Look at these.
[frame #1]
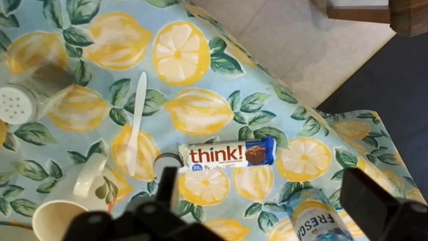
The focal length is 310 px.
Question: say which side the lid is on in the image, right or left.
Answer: left

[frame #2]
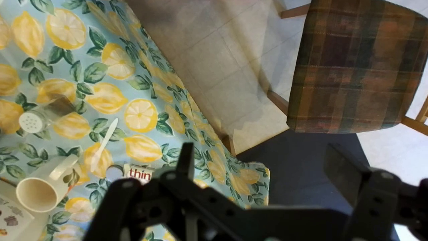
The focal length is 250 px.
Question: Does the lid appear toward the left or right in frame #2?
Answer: left

